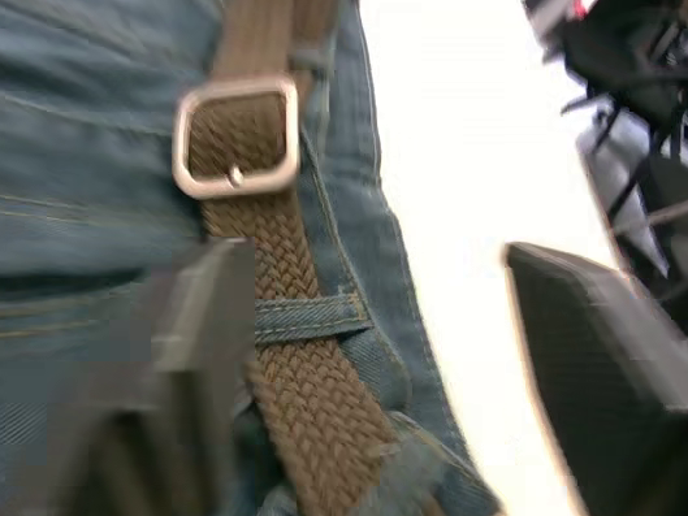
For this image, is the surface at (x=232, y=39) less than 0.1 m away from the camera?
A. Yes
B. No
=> B
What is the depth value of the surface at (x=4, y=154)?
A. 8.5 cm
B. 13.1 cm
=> B
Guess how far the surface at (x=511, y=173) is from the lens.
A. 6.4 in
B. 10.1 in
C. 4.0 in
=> B
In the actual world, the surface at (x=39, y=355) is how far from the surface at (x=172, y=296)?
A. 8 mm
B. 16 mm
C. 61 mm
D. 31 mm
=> C
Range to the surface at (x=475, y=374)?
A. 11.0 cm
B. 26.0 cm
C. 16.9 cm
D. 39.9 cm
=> C
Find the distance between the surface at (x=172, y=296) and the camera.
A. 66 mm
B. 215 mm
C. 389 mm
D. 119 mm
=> A
